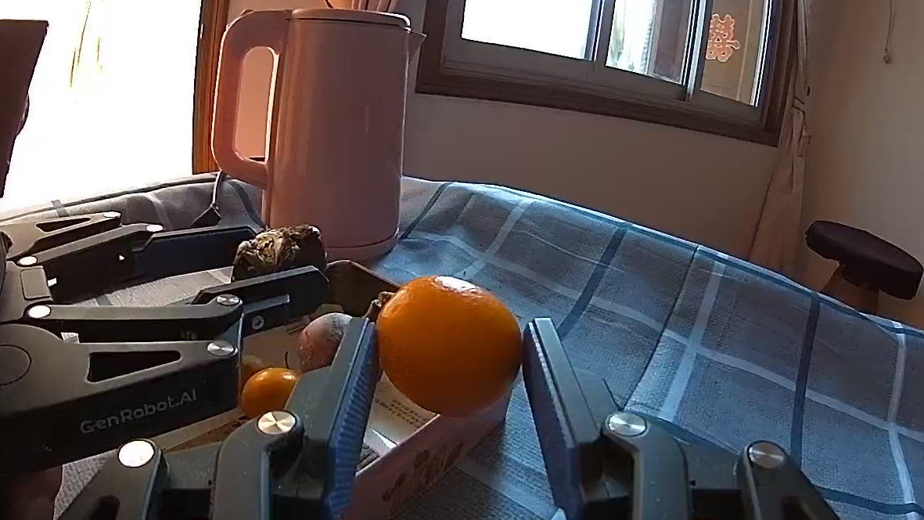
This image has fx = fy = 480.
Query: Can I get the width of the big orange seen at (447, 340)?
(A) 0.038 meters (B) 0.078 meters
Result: A
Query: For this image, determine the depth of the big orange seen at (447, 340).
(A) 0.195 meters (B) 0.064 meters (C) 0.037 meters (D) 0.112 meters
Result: D
